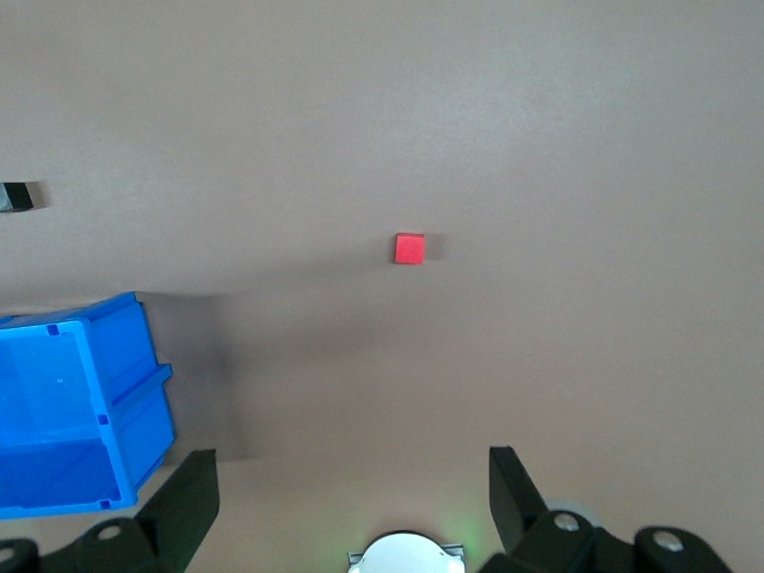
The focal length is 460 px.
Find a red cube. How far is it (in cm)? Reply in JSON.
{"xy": [410, 248], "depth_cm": 59.3}
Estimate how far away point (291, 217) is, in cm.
62.6
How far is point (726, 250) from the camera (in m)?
0.604
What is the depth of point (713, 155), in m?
0.578
